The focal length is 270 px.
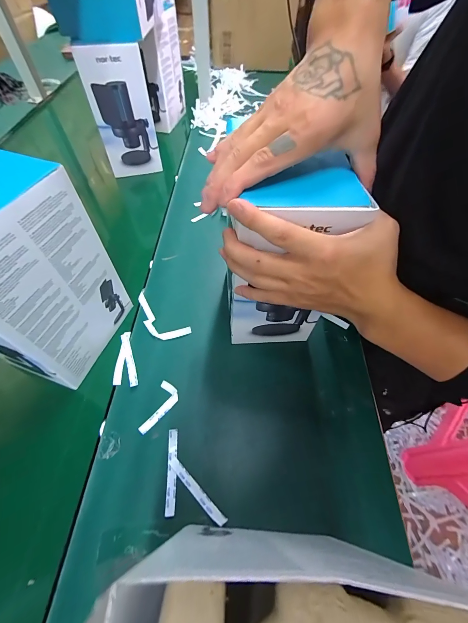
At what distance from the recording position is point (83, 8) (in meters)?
0.455

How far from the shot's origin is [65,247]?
0.925 ft

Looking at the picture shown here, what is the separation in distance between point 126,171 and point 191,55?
0.862 m

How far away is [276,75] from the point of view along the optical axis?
41.43 inches

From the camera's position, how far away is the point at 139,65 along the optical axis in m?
0.510

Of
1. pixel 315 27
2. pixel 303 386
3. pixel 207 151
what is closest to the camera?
pixel 315 27

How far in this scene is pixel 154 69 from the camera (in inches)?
26.49

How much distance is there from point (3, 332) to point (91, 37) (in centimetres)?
55.8

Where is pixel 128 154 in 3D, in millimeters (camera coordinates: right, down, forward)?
(-242, -360, 619)

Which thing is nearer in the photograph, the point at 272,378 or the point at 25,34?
the point at 272,378

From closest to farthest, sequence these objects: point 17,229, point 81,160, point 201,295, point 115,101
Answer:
point 17,229 → point 201,295 → point 115,101 → point 81,160

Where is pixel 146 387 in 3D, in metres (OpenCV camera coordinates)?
(-0.114, 0.100, 0.356)

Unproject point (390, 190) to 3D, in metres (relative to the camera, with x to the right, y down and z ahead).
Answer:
(0.141, -0.109, 0.244)

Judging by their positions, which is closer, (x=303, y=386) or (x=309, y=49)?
(x=309, y=49)

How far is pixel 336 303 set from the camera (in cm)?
24.0

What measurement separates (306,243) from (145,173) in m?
0.606

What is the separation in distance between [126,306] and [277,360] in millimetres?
246

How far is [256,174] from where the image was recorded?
0.204 m

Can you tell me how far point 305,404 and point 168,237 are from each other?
0.378 metres

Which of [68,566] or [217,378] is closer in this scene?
[68,566]

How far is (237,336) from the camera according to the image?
383 millimetres

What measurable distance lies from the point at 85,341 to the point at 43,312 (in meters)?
0.084

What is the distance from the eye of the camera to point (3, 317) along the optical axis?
23.9cm
